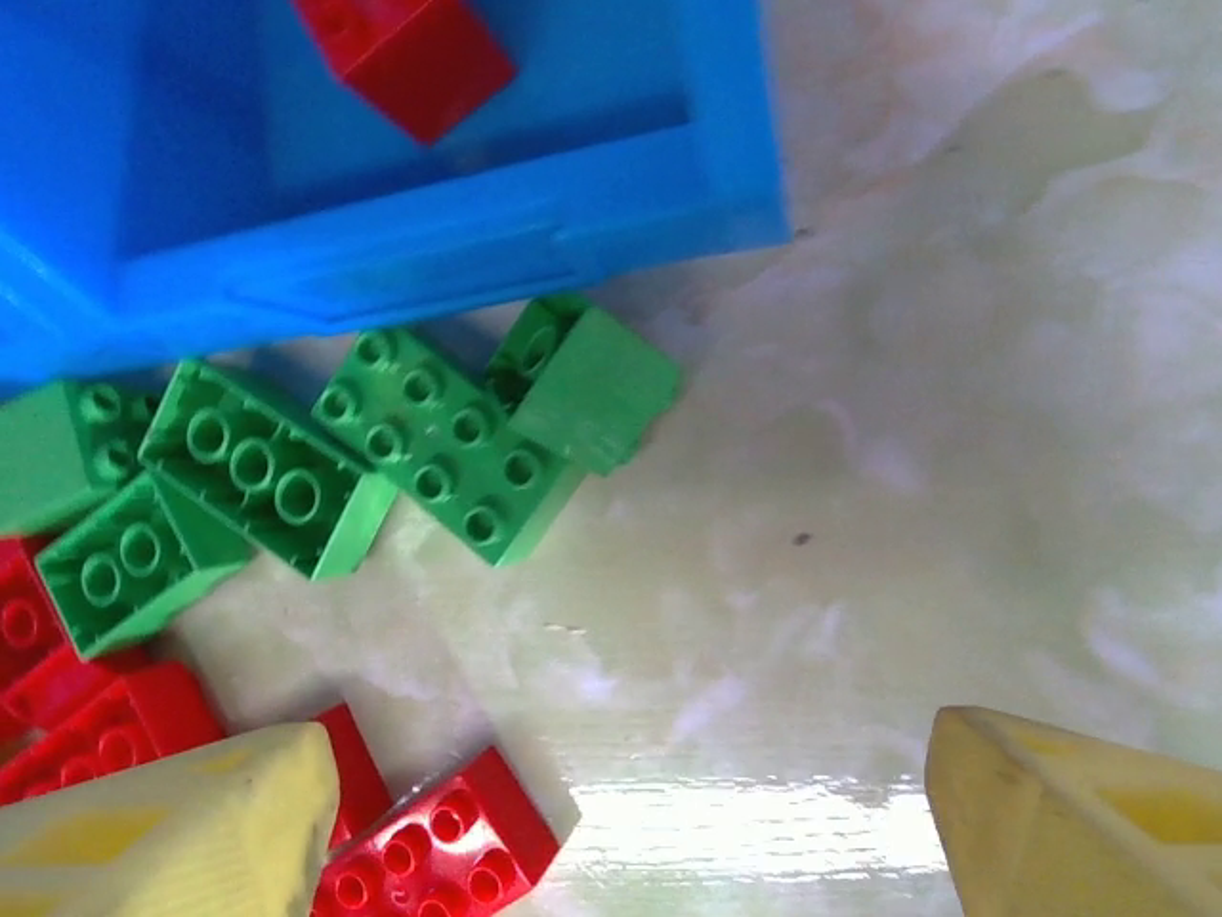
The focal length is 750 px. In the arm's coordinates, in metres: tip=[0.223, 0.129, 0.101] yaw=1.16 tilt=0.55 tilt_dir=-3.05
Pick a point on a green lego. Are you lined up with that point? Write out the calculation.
Green lego: at (401, 405)
Going straight down, the gripper lands at: (733, 624)
Offset right in the picture ≈ -0.075 m
Offset up in the picture ≈ 0.055 m
Picture right, in the arm's axes = (cos(yaw), sin(yaw)) = (cos(1.16), sin(1.16)) = (0.399, 0.917)
Picture up, in the arm's axes = (-sin(yaw), cos(yaw)) = (-0.917, 0.399)
Move = offset right · picture right + offset up · picture up = -0.075 · (0.399, 0.917) + 0.055 · (-0.917, 0.399) = (-0.080, -0.047) m
New position = tip + move = (0.223, 0.129) + (-0.080, -0.047) = (0.143, 0.082) m
Length of the move = √((-0.080)² + (-0.047)²) = 0.093 m
Lined up (within 0.02 m)? 0.093 ≥ 0.02, so no
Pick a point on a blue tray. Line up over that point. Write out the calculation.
Blue tray: at (205, 199)
Going straight down, the gripper lands at: (733, 624)
Offset right in the picture ≈ -0.122 m
Offset up in the picture ≈ 0.106 m
Picture right, in the arm's axes = (cos(yaw), sin(yaw)) = (cos(1.16), sin(1.16)) = (0.399, 0.917)
Picture up, in the arm's axes = (-sin(yaw), cos(yaw)) = (-0.917, 0.399)
Move = offset right · picture right + offset up · picture up = -0.122 · (0.399, 0.917) + 0.106 · (-0.917, 0.399) = (-0.146, -0.070) m
New position = tip + move = (0.223, 0.129) + (-0.146, -0.070) = (0.077, 0.059) m
Length of the move = √((-0.146)² + (-0.070)²) = 0.162 m
Lined up already (within 0.02 m)? 0.162 ≥ 0.02, so no
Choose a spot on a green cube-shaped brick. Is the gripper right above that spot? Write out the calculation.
Green cube-shaped brick: at (69, 434)
Going straight down, the gripper lands at: (733, 624)
Offset right in the picture ≈ -0.166 m
Offset up in the picture ≈ 0.051 m
Picture right, in the arm's axes = (cos(yaw), sin(yaw)) = (cos(1.16), sin(1.16)) = (0.399, 0.917)
Picture up, in the arm's axes = (-sin(yaw), cos(yaw)) = (-0.917, 0.399)
Move = offset right · picture right + offset up · picture up = -0.166 · (0.399, 0.917) + 0.051 · (-0.917, 0.399) = (-0.113, -0.132) m
New position = tip + move = (0.223, 0.129) + (-0.113, -0.132) = (0.110, -0.003) m
Length of the move = √((-0.113)² + (-0.132)²) = 0.174 m
Lined up (within 0.02 m)? 0.174 ≥ 0.02, so no
